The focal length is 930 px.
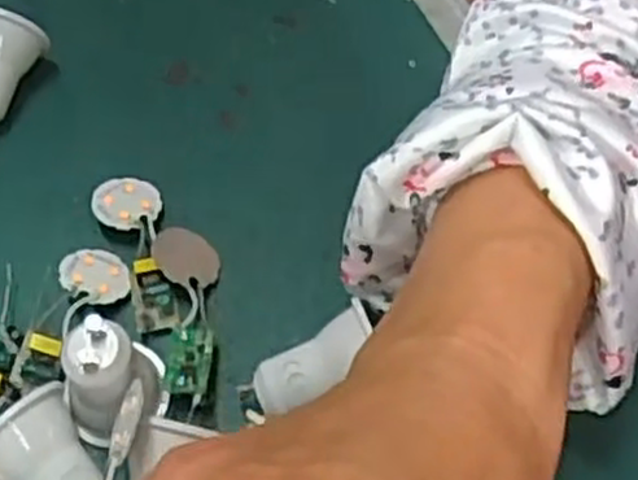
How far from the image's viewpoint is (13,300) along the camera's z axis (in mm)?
313

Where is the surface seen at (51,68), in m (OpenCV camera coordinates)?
(-0.109, -0.070, 0.366)

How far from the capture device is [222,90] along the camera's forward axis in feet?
1.201

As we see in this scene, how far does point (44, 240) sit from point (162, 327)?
57 millimetres

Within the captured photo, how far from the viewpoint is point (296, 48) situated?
0.377 metres

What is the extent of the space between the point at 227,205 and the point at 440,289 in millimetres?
132

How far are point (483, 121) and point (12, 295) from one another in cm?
16.9

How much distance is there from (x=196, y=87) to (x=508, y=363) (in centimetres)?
20.2

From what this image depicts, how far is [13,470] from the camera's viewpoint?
270 millimetres

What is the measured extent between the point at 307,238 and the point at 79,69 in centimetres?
12.0

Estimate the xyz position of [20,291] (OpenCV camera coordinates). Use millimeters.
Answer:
(-103, 18, 315)

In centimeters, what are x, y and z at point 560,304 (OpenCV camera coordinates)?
(5.3, 1.3, 21.7)

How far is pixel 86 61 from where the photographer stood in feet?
1.211

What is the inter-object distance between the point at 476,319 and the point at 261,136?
0.167 metres

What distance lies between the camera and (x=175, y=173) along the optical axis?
1.136 feet

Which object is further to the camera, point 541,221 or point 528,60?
point 528,60

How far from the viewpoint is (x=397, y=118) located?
35.9 cm

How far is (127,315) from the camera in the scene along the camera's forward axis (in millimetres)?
312

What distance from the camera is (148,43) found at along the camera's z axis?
1.233ft
